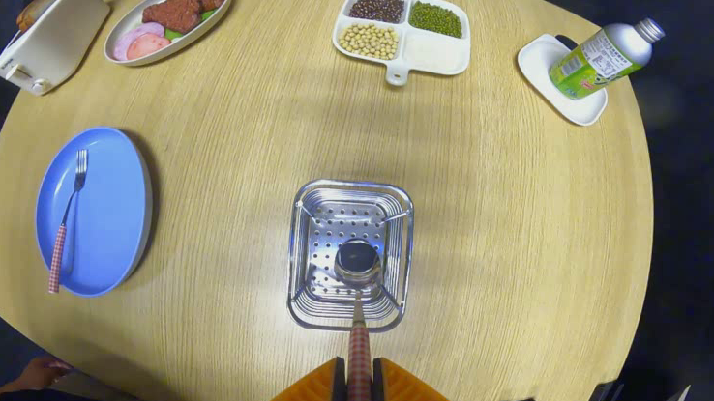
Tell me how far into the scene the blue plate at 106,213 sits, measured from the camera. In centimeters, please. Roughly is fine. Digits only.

28

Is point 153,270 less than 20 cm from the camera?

no

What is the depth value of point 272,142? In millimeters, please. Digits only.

300

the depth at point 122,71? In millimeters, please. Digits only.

310

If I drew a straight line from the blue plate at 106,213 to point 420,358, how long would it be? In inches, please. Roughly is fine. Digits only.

15

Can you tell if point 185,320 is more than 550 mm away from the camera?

no

